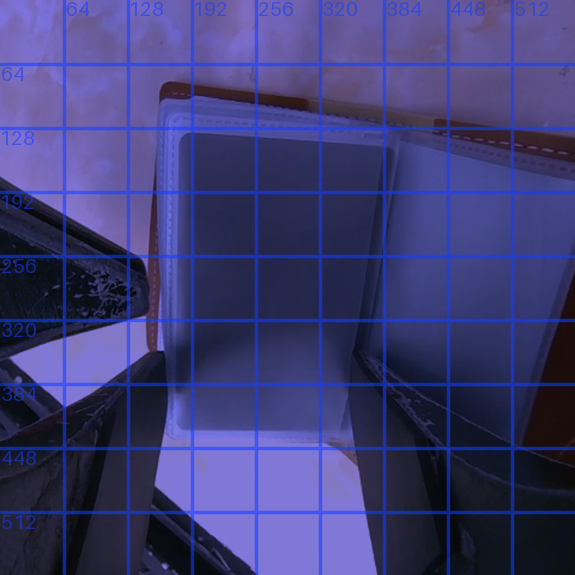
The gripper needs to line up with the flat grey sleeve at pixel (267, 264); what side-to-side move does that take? 0.3 centimetres to the right
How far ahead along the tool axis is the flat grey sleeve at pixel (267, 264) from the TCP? 1.2 centimetres
